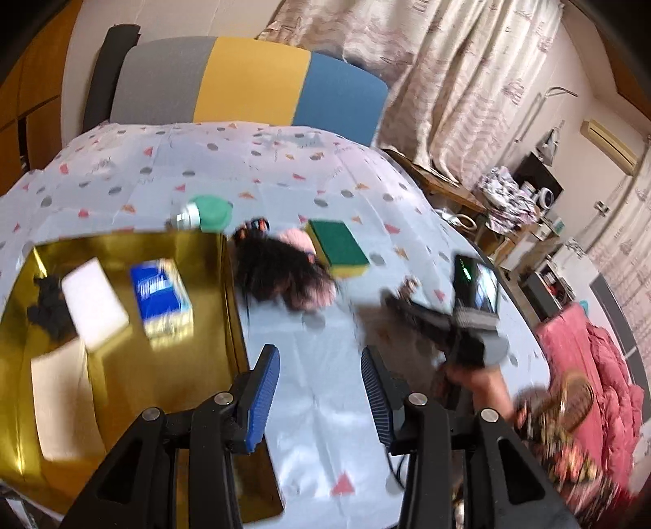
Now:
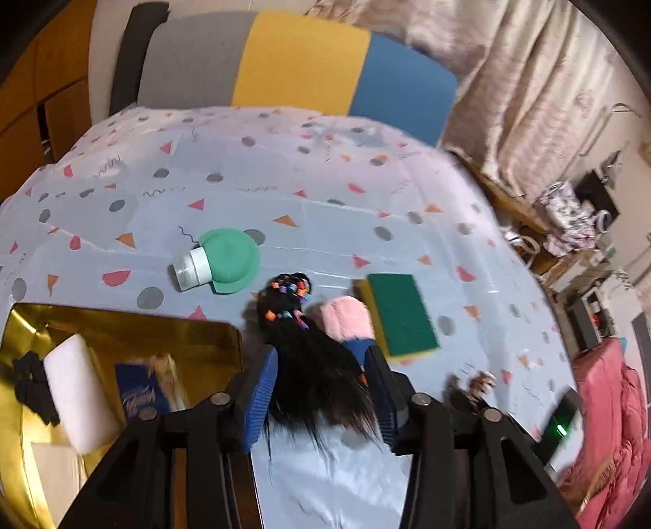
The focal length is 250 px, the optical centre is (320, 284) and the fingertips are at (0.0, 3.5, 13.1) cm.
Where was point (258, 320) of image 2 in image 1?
[235, 244]
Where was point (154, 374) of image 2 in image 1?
[163, 271]
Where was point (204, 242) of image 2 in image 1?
[194, 199]
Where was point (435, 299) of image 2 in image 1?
[366, 243]
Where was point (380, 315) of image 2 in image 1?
[321, 244]
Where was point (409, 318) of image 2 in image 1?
[343, 246]
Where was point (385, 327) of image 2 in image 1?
[325, 249]
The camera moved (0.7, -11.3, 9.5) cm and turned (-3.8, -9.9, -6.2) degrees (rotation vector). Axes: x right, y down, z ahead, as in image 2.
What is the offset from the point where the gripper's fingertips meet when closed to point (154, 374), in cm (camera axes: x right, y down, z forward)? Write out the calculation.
Same point in image 1: (163, 271)
Lens distortion: too large to triangulate
Depth by eye ≈ 14.9 cm
Right of the camera ≈ -12.5 cm
Down from the camera ≈ 6.8 cm
From the fingertips = (right, down, depth) - fingertips = (-12.5, 6.8, 14.9) - (0.0, 3.5, 13.1) = (-12.5, 3.3, 1.8) cm
Would the fingertips close on that exact spot? no
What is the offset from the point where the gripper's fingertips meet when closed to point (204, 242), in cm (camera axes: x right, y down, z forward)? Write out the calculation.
Same point in image 1: (194, 199)
Lens distortion: too large to triangulate
Depth by eye ≈ 22.9 cm
Right of the camera ≈ -11.6 cm
Down from the camera ≈ -4.2 cm
From the fingertips = (right, down, depth) - fingertips = (-11.6, -4.2, 22.9) - (0.0, 3.5, 13.1) = (-11.6, -7.7, 9.8) cm
Would the fingertips close on that exact spot? no
